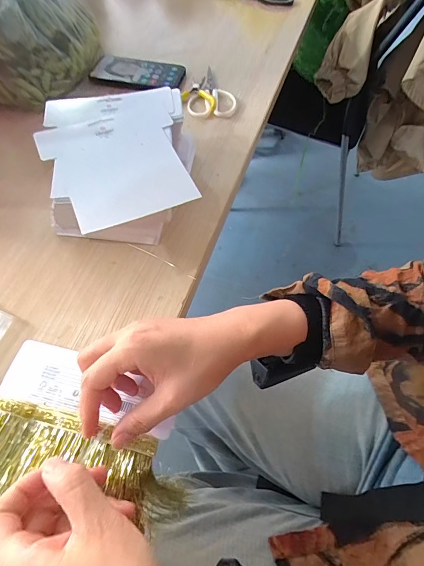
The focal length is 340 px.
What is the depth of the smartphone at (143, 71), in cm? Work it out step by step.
Edges: (93, 68), (183, 81)
Physical size across the line of sight ≈ 15.9 cm
Size in pixels = sqrt((183 - 93)^2 + (81 - 68)^2) = 91 px
Distance = focal length * physical size / size in pixels = 340 * 15.9 / 91 = 59.4 cm
